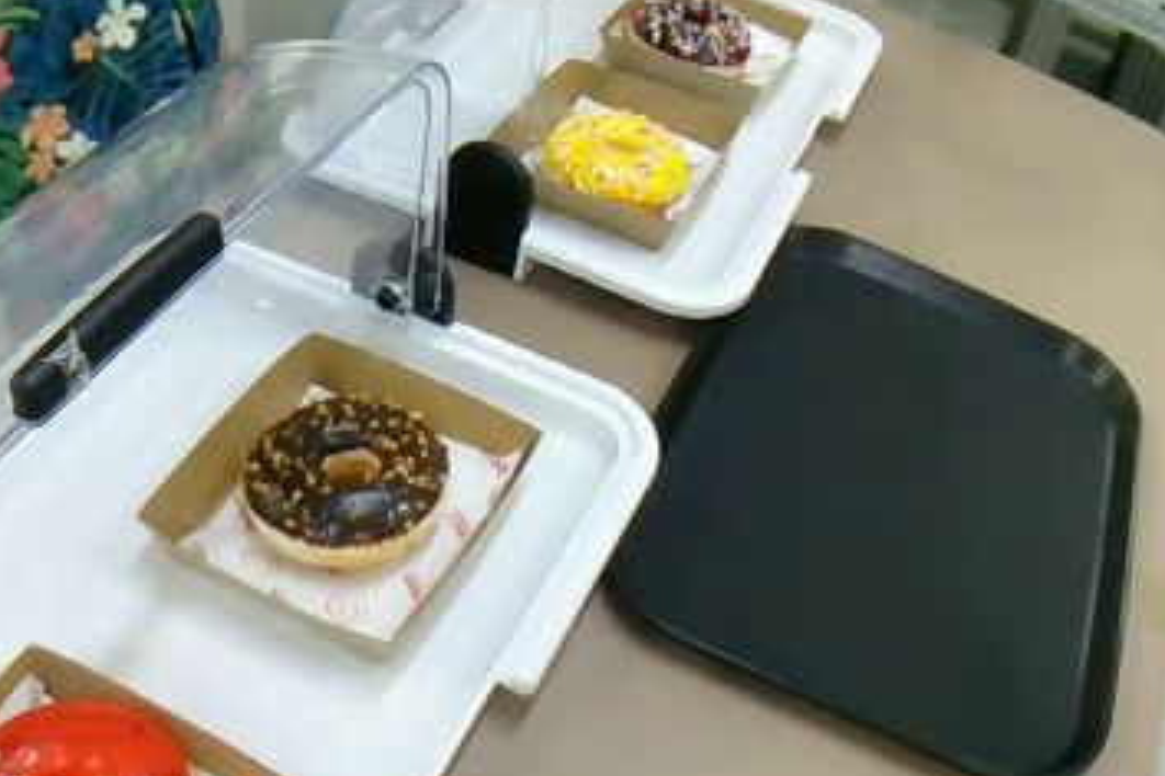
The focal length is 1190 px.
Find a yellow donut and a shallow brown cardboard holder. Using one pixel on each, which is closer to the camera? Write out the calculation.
Yellow donut: at (620, 156), depth ≈ 72.1 cm
Shallow brown cardboard holder: at (189, 498), depth ≈ 52.7 cm
Depths: 52.7 < 72.1
Closer to the camera: shallow brown cardboard holder
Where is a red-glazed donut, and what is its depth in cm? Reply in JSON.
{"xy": [100, 764], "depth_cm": 42.0}
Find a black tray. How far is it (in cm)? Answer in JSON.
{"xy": [883, 517], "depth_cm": 58.7}
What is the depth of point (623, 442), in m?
0.574
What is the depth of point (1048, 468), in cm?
62.3
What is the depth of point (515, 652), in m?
0.489
